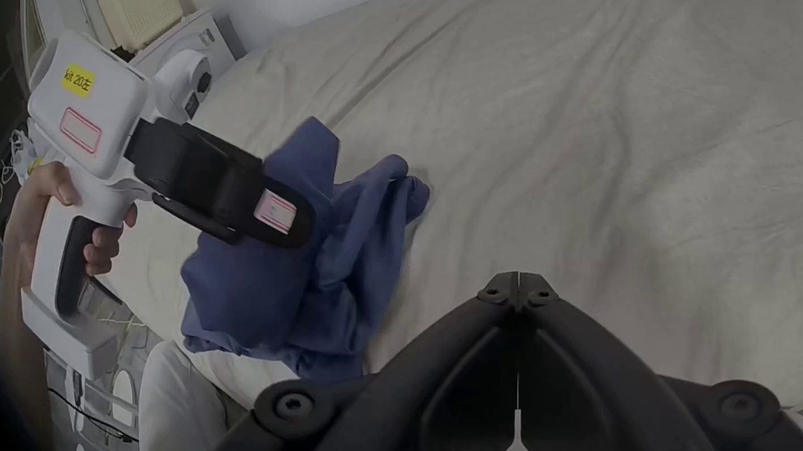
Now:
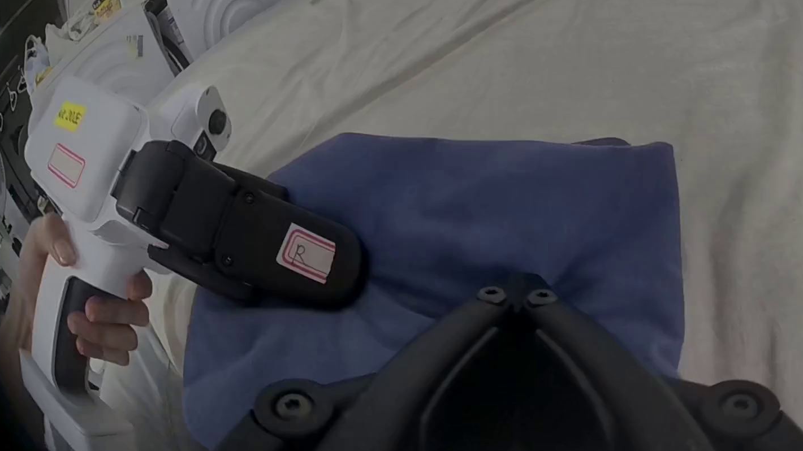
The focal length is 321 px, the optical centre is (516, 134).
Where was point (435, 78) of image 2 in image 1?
[338, 134]
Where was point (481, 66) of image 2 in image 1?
[366, 120]
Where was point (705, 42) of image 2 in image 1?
[526, 67]
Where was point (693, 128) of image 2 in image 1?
[484, 143]
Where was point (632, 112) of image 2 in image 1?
[448, 139]
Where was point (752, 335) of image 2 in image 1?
[482, 273]
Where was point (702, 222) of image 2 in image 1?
[466, 206]
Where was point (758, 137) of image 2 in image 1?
[532, 140]
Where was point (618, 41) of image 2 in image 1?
[460, 82]
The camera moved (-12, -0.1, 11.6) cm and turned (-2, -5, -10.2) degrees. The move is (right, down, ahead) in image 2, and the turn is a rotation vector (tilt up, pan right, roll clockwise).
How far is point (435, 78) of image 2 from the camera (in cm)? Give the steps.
Same point in image 1: (338, 134)
Lens distortion: too large to triangulate
Estimated depth ≈ 27.8 cm
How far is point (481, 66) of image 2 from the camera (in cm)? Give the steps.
Same point in image 1: (366, 120)
Lens distortion: too large to triangulate
Estimated depth ≈ 28.3 cm
